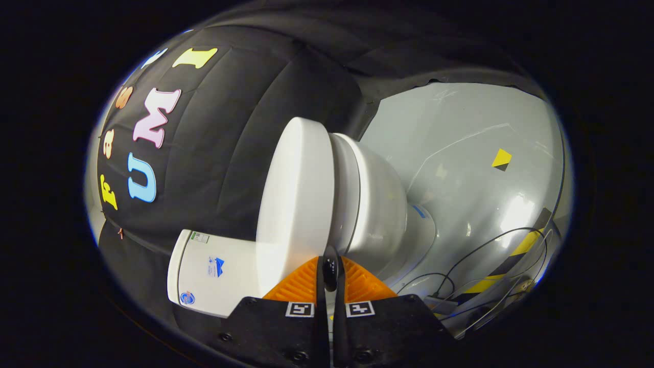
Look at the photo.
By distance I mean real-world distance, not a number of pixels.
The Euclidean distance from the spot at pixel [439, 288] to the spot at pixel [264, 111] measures 91.3 centimetres.
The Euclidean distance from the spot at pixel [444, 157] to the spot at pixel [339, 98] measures 62.0 centimetres.
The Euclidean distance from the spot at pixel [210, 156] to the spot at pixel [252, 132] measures 24.4 centimetres.
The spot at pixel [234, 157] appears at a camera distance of 67.9 centimetres.
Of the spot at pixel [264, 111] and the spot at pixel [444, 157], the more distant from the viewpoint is the spot at pixel [264, 111].
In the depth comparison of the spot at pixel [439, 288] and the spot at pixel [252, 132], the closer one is the spot at pixel [439, 288].
